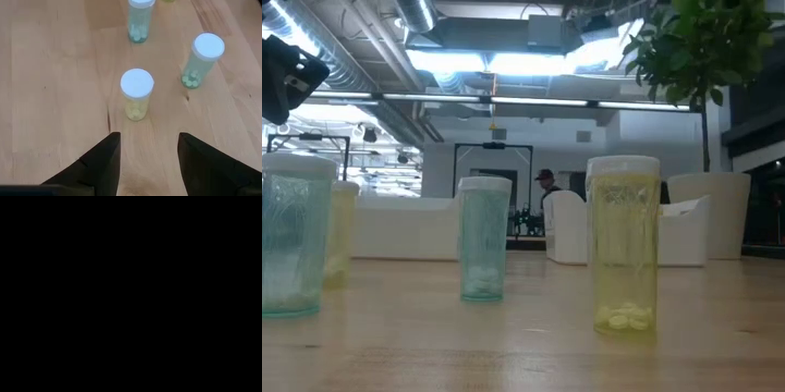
The gripper needs to line up with the yellow bottle near (137, 93); what side-to-side move does that take?
Answer: Left by 0.003 m.
Determine if the end effector, advanced 0.04 m along its pointing direction, would still be short of the yellow bottle near (137, 93).
(a) No
(b) Yes
Answer: (b) Yes
What vertical correction in the tool frame aligns the tool tip with the yellow bottle near (137, 93)?
Answer: Up by 0.005 m.
